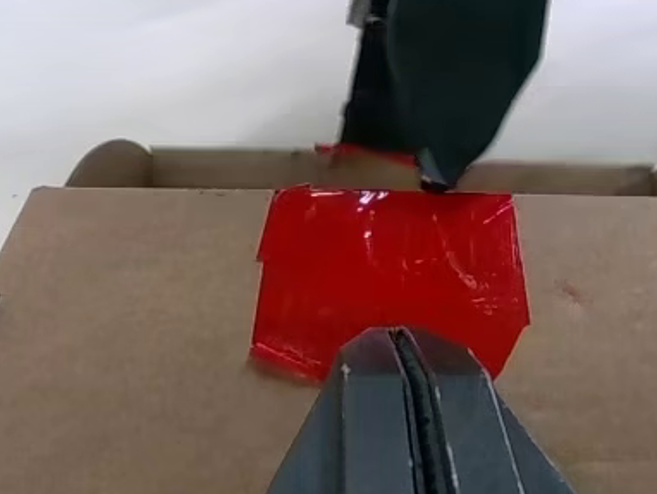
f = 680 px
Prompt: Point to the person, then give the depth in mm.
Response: I'd need a view that shows the person, and this one doesn't.

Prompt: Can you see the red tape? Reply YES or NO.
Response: YES

